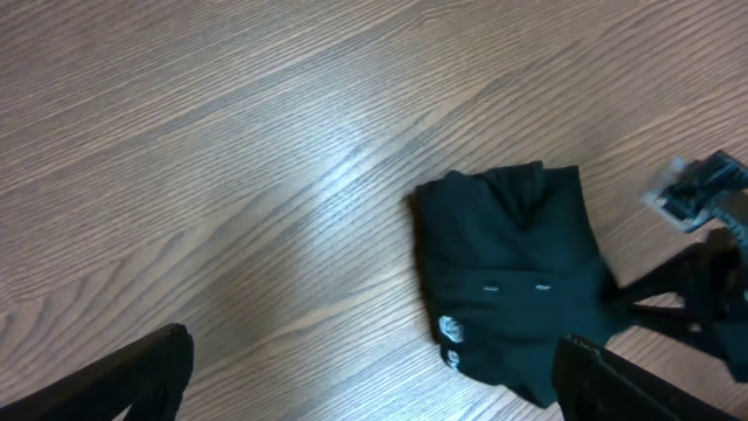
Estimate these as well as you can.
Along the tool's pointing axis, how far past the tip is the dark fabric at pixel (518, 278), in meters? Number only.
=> 0.203
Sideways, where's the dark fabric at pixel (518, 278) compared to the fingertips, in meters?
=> right 0.126
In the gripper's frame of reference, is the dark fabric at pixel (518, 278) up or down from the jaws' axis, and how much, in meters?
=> down 0.128
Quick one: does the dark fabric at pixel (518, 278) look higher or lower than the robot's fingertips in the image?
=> higher
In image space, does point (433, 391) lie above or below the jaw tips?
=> below
